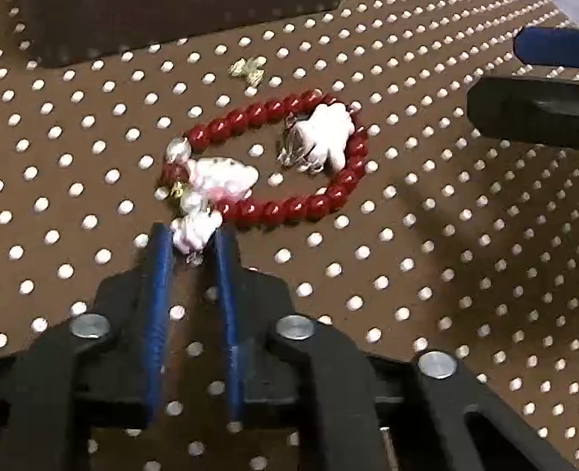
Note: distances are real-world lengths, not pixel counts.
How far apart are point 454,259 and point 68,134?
137mm

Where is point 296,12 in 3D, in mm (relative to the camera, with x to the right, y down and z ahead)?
(6, -97, 187)

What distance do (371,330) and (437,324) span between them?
24mm

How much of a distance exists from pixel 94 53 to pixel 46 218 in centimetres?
6.9

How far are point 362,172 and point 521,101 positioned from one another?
0.199ft

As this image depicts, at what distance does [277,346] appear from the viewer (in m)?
0.079

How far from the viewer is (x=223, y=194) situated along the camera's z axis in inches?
5.32

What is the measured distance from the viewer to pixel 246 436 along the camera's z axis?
0.113 m

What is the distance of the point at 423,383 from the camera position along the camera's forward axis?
0.072m

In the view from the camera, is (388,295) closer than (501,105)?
No

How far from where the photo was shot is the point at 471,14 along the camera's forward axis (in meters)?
0.236

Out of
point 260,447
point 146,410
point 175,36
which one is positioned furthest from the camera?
point 175,36

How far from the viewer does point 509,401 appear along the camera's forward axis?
0.136 metres

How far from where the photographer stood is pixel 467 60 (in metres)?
0.211

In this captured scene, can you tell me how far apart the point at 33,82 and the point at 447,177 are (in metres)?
0.158

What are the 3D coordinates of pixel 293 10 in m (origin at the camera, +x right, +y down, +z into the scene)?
(0.004, -0.097, 0.185)

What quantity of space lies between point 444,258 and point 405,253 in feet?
0.052

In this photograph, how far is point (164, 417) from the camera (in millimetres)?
109

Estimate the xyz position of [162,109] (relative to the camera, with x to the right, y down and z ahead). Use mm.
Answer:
(-43, -43, 149)

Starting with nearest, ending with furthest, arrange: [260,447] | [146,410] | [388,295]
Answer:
[146,410] → [260,447] → [388,295]

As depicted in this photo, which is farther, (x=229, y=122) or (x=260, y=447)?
(x=229, y=122)

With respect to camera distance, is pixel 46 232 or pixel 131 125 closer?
pixel 46 232

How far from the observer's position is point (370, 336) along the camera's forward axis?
135 mm
